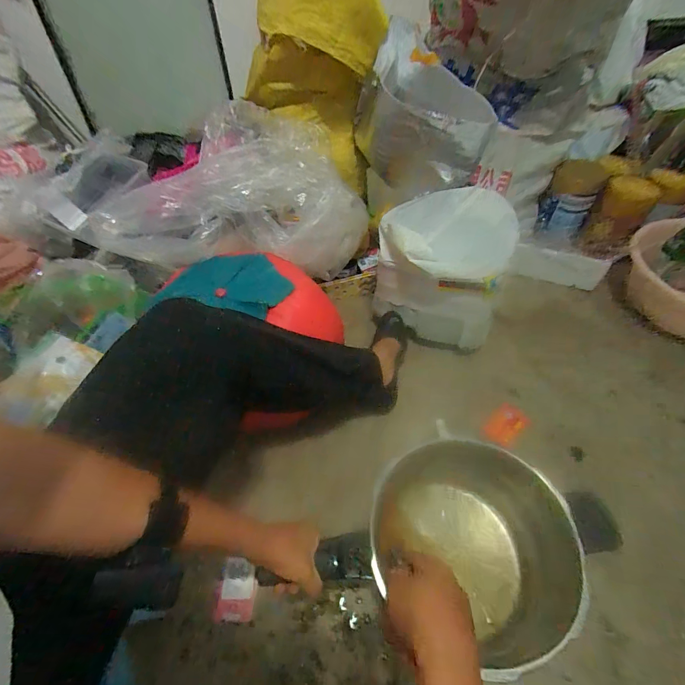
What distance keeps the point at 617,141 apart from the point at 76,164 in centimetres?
159.5

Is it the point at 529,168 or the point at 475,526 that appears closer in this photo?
the point at 475,526

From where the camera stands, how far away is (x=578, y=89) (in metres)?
0.859

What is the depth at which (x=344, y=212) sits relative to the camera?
2.555ft

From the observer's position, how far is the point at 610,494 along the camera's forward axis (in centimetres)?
61.1

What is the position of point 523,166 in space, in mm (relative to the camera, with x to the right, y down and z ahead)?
(516, -502, 985)

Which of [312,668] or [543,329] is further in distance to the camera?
[543,329]

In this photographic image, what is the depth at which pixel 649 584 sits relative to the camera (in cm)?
54.9

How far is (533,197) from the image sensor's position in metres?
1.059

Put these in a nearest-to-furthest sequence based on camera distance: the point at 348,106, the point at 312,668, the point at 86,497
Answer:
the point at 86,497
the point at 312,668
the point at 348,106

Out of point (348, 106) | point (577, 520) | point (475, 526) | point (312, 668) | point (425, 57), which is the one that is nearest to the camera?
point (577, 520)

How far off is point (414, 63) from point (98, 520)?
1.058 metres

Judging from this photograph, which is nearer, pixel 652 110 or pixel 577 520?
pixel 577 520

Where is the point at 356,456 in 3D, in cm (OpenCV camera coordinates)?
(2.7, 22.8, 69.3)

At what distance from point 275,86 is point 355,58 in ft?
0.857

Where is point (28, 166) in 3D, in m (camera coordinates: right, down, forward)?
(-0.859, -0.481, 0.944)

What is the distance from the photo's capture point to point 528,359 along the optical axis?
32.00 inches

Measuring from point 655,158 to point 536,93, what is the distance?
1.730 feet

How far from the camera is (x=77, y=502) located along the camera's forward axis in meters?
0.270

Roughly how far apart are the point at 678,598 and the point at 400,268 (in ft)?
2.338

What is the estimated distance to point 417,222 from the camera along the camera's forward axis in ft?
2.776

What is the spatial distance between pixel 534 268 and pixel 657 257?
0.276 m

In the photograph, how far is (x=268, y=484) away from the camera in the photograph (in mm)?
626
